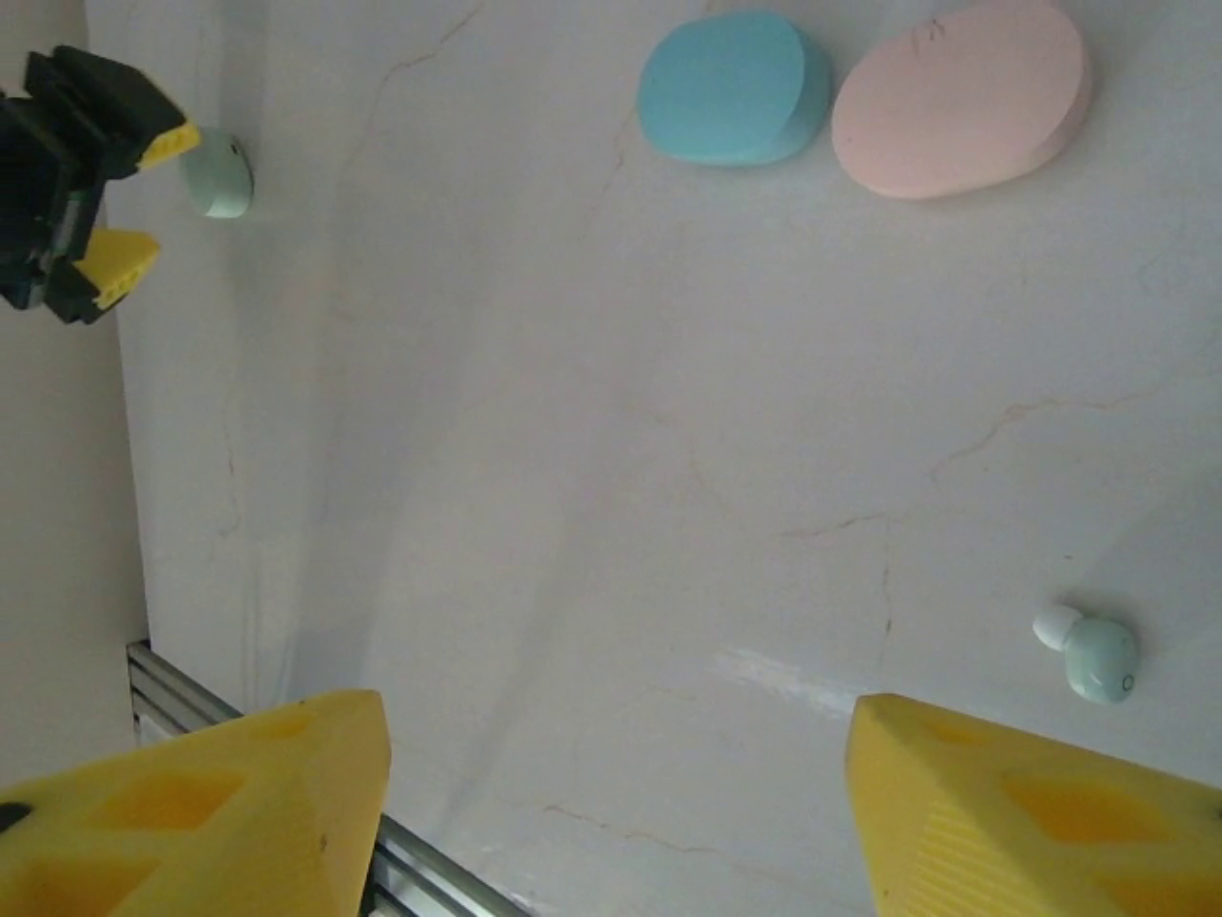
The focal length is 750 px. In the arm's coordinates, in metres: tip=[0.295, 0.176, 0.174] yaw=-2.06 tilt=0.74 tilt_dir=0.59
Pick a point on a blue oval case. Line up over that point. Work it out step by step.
Blue oval case: at (736, 86)
Spot straight below the gripper: (960, 516)
Gap right in the image ≈ -0.063 m
Gap up in the image ≈ 0.125 m
Image right, in the arm's axes = (cos(yaw), sin(yaw)) = (cos(-2.06), sin(-2.06)) = (-0.470, -0.883)
Image up, in the arm's axes = (-sin(yaw), cos(yaw)) = (0.883, -0.470)
Move = gap right * image right + gap up * image up = -0.063 * (-0.470, -0.883) + 0.125 * (0.883, -0.470) = (0.140, -0.003) m
New position = tip + move = (0.295, 0.176) + (0.140, -0.003) = (0.435, 0.173) m
Distance to move = sqrt(0.140^2 + (-0.003)^2) = 0.140 m
Lined up before the move (within 0.02 m)? 0.140 >= 0.02, so no
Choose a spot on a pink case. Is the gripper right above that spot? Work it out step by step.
Pink case: at (965, 104)
Spot straight below the gripper: (960, 516)
Gap right in the image ≈ 0.001 m
Gap up in the image ≈ 0.107 m
Image right, in the arm's axes = (cos(yaw), sin(yaw)) = (cos(-2.06), sin(-2.06)) = (-0.470, -0.883)
Image up, in the arm's axes = (-sin(yaw), cos(yaw)) = (0.883, -0.470)
Move = gap right * image right + gap up * image up = 0.001 * (-0.470, -0.883) + 0.107 * (0.883, -0.470) = (0.094, -0.051) m
New position = tip + move = (0.295, 0.176) + (0.094, -0.051) = (0.389, 0.125) m
Distance to move = sqrt(0.094^2 + (-0.051)^2) = 0.107 m
Lined up (within 0.02 m)? 0.107 >= 0.02, so no
